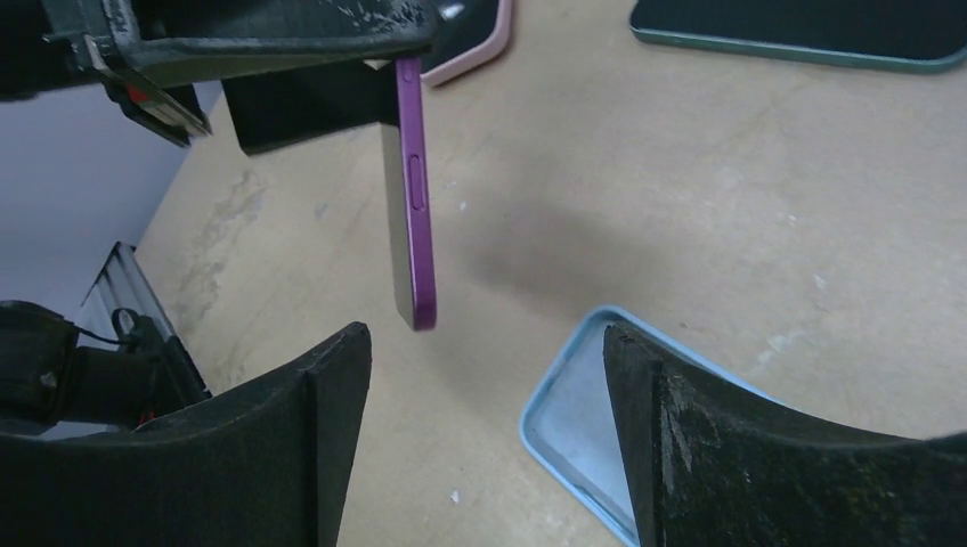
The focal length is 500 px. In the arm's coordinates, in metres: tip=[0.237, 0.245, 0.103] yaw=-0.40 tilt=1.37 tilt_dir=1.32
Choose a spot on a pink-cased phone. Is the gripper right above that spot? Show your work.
Pink-cased phone: pixel (464, 59)
Where the gripper would land: (610, 386)
Error right in the picture ~ -0.070 m
Error up in the picture ~ 0.222 m
Picture right, in the arm's axes = (cos(yaw), sin(yaw)) = (cos(-0.40), sin(-0.40)) = (0.921, -0.389)
Picture up, in the arm's axes = (-sin(yaw), cos(yaw)) = (0.389, 0.921)
Move = error right * picture right + error up * picture up = -0.070 * (0.921, -0.389) + 0.222 * (0.389, 0.921) = (0.022, 0.232) m
Goal = tip + move = (0.237, 0.245) + (0.022, 0.232) = (0.259, 0.477) m
Length of the move = sqrt(0.022**2 + 0.232**2) = 0.233 m
Lined up (within 0.02 m)? 0.233 >= 0.02, so no
